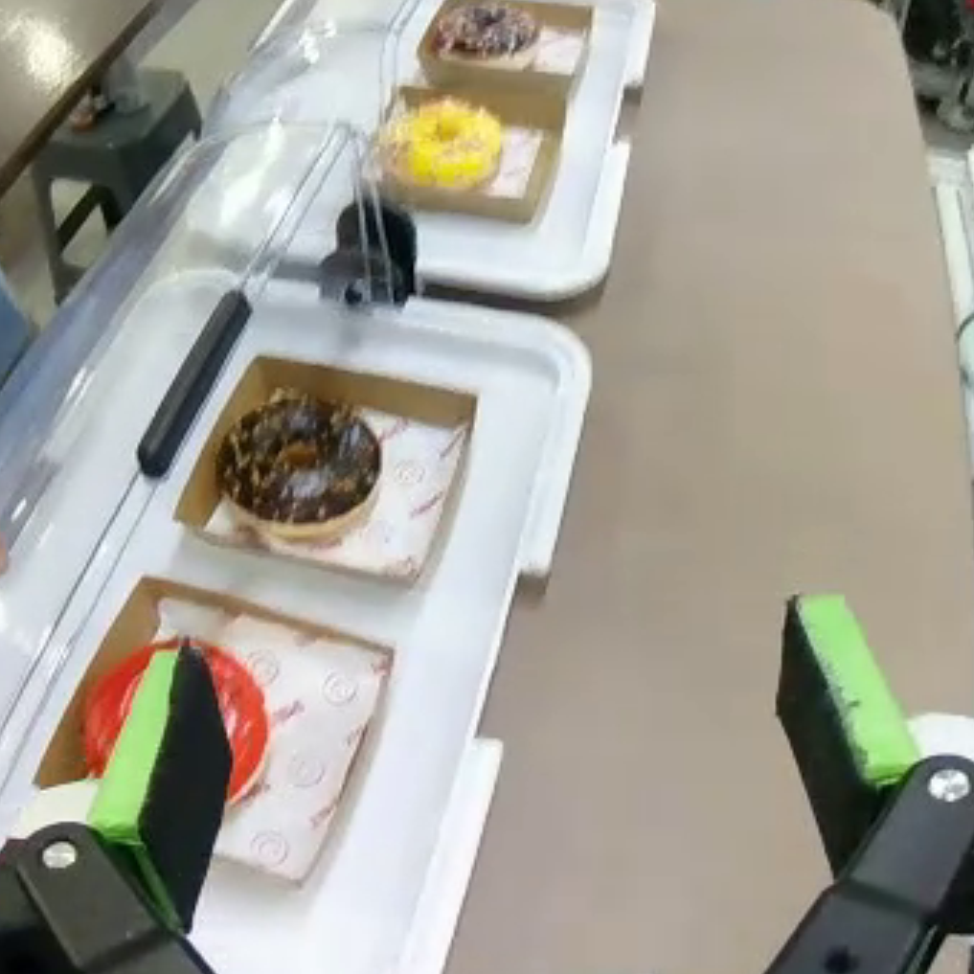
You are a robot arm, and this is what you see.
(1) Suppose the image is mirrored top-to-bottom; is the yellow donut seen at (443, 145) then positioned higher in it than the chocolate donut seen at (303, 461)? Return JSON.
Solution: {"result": "no"}
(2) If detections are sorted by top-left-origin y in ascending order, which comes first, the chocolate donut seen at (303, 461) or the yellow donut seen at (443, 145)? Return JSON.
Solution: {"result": "the yellow donut"}
